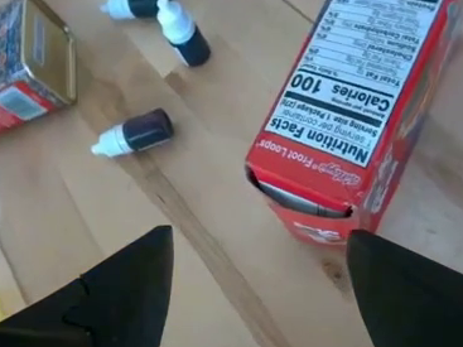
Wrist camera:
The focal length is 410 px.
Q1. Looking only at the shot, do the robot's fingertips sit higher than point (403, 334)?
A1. Yes.

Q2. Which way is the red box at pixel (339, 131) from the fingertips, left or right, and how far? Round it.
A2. Around 3 centimetres right.

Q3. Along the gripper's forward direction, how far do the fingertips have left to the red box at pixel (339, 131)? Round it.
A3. About 3 centimetres along the axis.

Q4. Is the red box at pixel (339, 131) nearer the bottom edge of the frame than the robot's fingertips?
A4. No.

